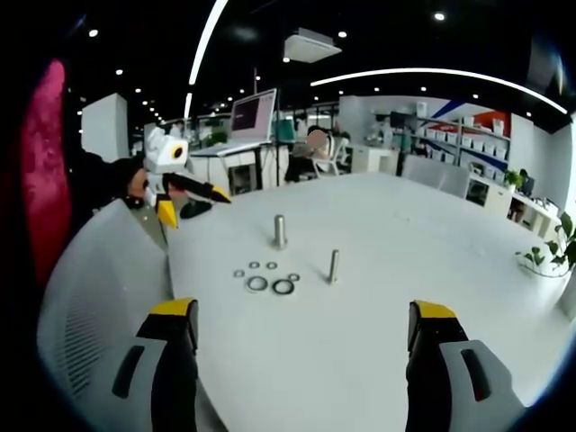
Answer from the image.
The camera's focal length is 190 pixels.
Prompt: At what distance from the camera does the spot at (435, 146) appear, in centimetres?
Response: Looking through the camera, the spot at (435, 146) is about 320.7 cm away.

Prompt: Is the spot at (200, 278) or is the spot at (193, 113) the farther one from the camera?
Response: Of the spot at (200, 278) and the spot at (193, 113), the camera is farther from the spot at (193, 113).

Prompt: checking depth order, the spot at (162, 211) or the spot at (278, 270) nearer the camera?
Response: The spot at (162, 211) and the spot at (278, 270) differ in depth, and the closer of them is the spot at (162, 211).

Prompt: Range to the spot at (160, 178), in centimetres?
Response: The spot at (160, 178) sits 25.6 cm from the camera.

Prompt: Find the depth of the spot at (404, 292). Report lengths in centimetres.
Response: The distance between the lens and the spot at (404, 292) is 26.0 cm.

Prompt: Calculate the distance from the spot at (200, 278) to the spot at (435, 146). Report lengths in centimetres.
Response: The spot at (200, 278) and the spot at (435, 146) are 471.9 cm apart.

